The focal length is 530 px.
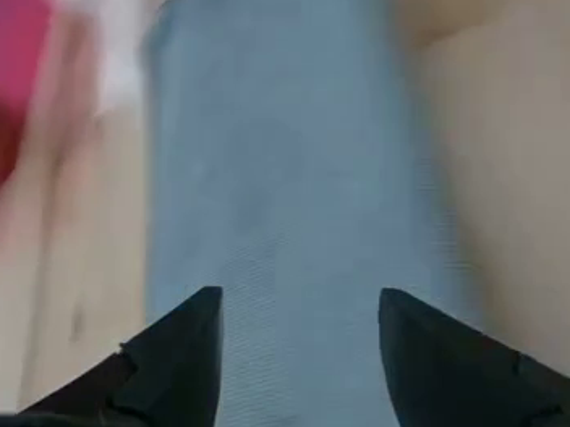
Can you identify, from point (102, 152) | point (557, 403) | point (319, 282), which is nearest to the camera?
point (557, 403)

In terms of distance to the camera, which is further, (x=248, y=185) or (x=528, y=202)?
(x=248, y=185)

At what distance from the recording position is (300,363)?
0.678 feet

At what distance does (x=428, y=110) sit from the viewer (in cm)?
22.1

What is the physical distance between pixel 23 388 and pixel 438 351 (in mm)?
295

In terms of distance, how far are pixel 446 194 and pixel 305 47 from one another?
121 millimetres

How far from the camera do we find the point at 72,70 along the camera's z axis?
1.422 feet

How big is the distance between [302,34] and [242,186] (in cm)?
9.1

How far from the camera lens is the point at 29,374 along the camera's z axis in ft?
0.99

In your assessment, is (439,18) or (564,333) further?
(439,18)

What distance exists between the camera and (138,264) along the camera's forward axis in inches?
11.25

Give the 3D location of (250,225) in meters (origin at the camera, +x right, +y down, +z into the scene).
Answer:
(-0.017, 0.006, 0.249)

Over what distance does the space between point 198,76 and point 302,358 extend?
0.623ft

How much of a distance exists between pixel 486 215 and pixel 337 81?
0.337 feet

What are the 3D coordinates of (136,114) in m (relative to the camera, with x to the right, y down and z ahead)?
(-0.101, -0.067, 0.350)

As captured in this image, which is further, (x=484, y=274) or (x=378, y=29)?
(x=378, y=29)

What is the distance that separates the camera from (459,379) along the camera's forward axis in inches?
2.87

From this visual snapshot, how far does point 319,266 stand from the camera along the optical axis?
8.67 inches

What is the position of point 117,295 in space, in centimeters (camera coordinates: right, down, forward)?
(-9.3, 4.5, 28.5)

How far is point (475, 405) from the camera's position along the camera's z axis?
0.07 meters

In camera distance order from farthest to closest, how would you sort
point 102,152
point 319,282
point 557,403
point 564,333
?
1. point 102,152
2. point 319,282
3. point 564,333
4. point 557,403

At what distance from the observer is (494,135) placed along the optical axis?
0.659ft
